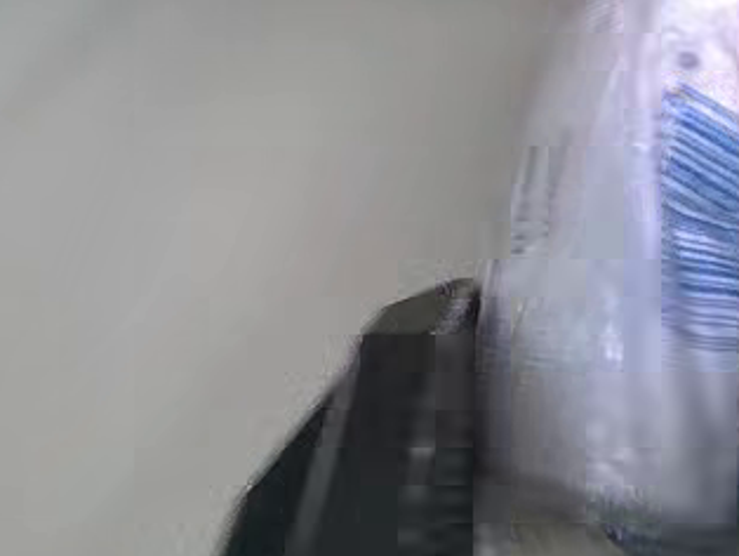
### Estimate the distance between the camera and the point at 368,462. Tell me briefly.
That's 0.07 meters.

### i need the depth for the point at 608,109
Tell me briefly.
Looks like 0.08 meters.

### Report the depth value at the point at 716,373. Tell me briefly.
I'd estimate 0.08 meters.

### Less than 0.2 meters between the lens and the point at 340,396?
yes

